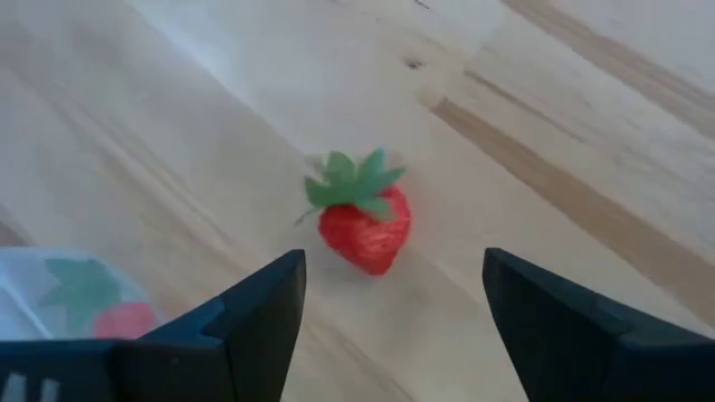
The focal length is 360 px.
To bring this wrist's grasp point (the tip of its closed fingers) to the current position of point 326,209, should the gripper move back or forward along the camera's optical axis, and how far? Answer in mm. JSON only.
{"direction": "forward", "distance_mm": 33}

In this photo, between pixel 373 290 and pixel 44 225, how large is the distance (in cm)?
18.4

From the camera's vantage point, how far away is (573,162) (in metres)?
0.125

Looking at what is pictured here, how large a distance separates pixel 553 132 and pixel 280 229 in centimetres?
11.2

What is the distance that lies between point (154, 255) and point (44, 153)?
88 millimetres

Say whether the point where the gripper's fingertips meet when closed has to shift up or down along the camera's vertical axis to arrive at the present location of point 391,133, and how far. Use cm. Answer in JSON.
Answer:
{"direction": "up", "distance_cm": 4.5}

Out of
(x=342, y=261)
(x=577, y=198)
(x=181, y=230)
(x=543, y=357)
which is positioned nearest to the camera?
(x=543, y=357)

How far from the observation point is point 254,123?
0.157 m

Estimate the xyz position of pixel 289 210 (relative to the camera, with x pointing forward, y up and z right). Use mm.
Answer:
(155, -4, -31)

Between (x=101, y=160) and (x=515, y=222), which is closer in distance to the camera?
(x=515, y=222)

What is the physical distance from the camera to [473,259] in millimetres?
135

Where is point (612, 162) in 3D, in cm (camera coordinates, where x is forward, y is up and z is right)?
(12.1, 1.3, 8.5)

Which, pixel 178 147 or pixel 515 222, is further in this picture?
pixel 178 147

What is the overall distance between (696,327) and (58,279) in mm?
250

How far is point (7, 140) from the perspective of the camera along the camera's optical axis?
7.77 inches

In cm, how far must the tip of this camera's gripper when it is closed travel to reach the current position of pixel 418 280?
3.6

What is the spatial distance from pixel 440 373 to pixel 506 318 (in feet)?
0.205

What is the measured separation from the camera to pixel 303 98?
0.493ft

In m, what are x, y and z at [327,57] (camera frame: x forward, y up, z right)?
(0.147, 0.058, -0.014)

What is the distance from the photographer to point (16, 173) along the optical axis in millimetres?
197

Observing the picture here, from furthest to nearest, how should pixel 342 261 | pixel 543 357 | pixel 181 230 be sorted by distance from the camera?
1. pixel 181 230
2. pixel 342 261
3. pixel 543 357

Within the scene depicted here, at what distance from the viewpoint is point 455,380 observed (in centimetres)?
13.9

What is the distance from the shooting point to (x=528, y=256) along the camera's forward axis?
130 millimetres

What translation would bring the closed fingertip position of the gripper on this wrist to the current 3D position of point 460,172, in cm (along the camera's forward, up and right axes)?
(2.6, 2.9, 2.6)

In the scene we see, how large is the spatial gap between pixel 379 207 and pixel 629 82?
0.094 meters

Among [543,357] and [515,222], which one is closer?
[543,357]

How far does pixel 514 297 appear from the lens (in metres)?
0.087
